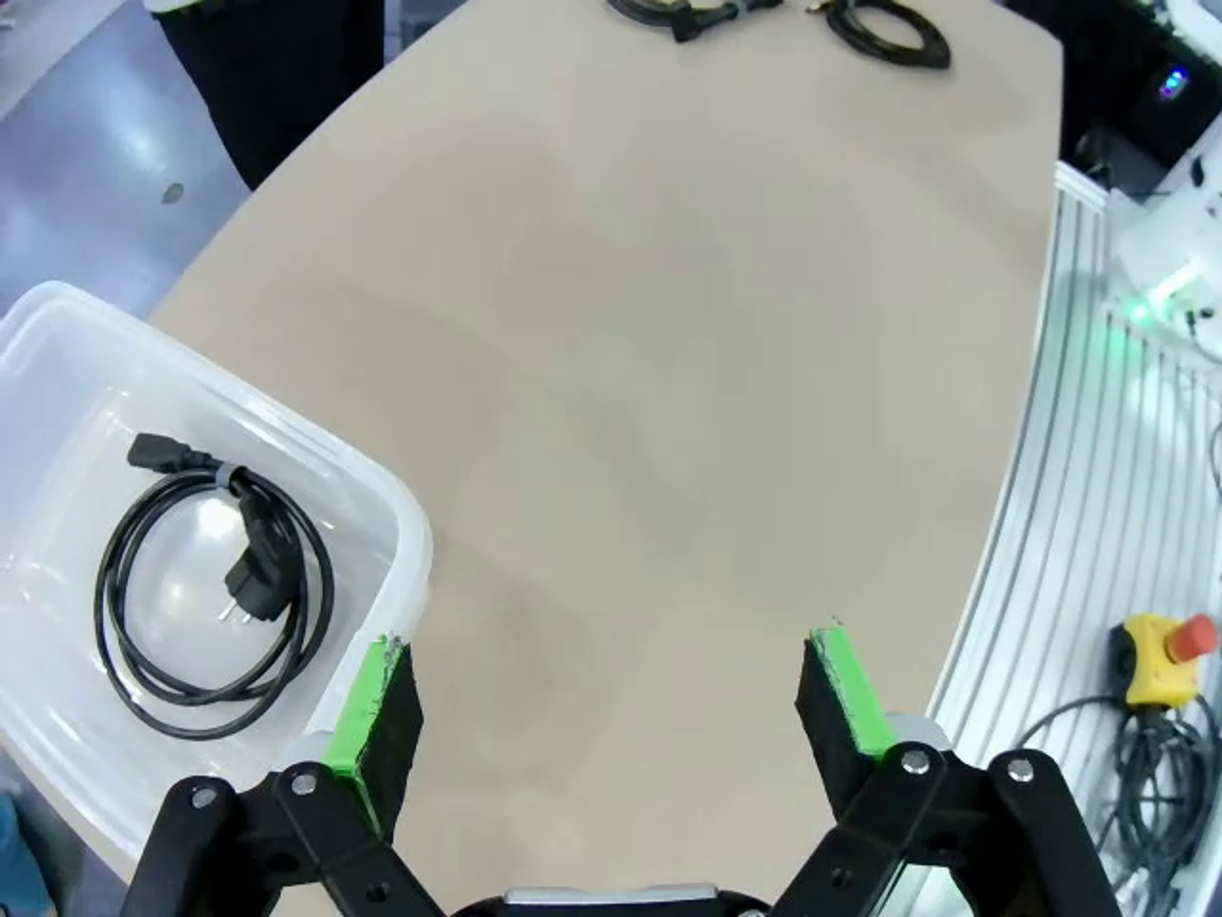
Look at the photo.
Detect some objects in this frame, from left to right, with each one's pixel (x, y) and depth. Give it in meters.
clear plastic bin: [79, 375], 0.365 m
coiled black power cable: [287, 562], 0.332 m
coiled black power cable: [932, 35], 0.574 m

